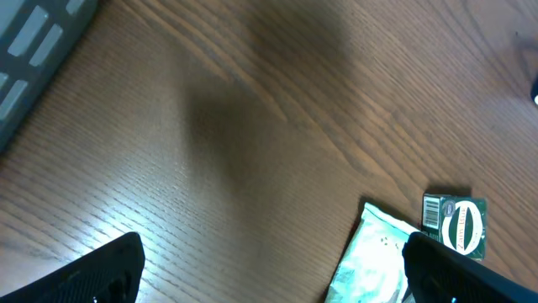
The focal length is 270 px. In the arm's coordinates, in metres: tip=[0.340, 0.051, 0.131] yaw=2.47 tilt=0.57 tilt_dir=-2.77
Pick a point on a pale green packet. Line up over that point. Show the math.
Pale green packet: pixel (368, 279)
Where the gripper would land: (218, 195)
Error right in the image ≈ 0.129 m
Error up in the image ≈ -0.074 m
Image right, in the arm's axes = (cos(yaw), sin(yaw)) = (cos(2.47), sin(2.47)) = (-0.783, 0.622)
Image up, in the arm's axes = (-sin(yaw), cos(yaw)) = (-0.622, -0.783)
Move = error right * image right + error up * image up = 0.129 * (-0.783, 0.622) + (-0.074) * (-0.622, -0.783) = (-0.055, 0.138) m
Goal = tip + move = (0.340, 0.051) + (-0.055, 0.138) = (0.285, 0.189) m
Length of the move = sqrt((-0.055)^2 + 0.138^2) = 0.149 m
Lined up before the move (within 0.02 m)? 0.149 >= 0.02, so no
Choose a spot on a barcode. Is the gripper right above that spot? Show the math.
Barcode: pixel (430, 215)
Where the gripper would land: (218, 195)
Error right in the image ≈ 0.214 m
Error up in the image ≈ -0.025 m
Image right, in the arm's axes = (cos(yaw), sin(yaw)) = (cos(2.47), sin(2.47)) = (-0.783, 0.622)
Image up, in the arm's axes = (-sin(yaw), cos(yaw)) = (-0.622, -0.783)
Move = error right * image right + error up * image up = 0.214 * (-0.783, 0.622) + (-0.025) * (-0.622, -0.783) = (-0.152, 0.153) m
Goal = tip + move = (0.340, 0.051) + (-0.152, 0.153) = (0.188, 0.204) m
Length of the move = sqrt((-0.152)^2 + 0.153^2) = 0.216 m
Lined up (within 0.02 m)? 0.216 >= 0.02, so no
